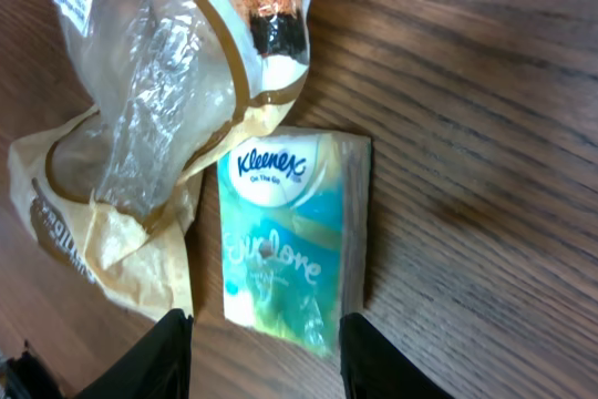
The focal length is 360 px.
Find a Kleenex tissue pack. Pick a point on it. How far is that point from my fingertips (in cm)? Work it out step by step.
Where the fingertips would meet: pixel (274, 330), depth ≈ 9.5 cm
Kleenex tissue pack: pixel (294, 173), depth ≈ 11.6 cm
Ahead = object depth − fingertip depth = 11.6 − 9.5 = 2.1 cm
Right of the fingertips ≈ 0.6 cm
Down from the fingertips ≈ -4.3 cm
Total distance = √(ahead² + right² + down²) = √(2.1² + 0.6² + (-4.3)²) = 4.8 cm
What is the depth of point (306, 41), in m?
0.104
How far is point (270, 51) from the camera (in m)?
0.108
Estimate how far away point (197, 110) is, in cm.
12.0
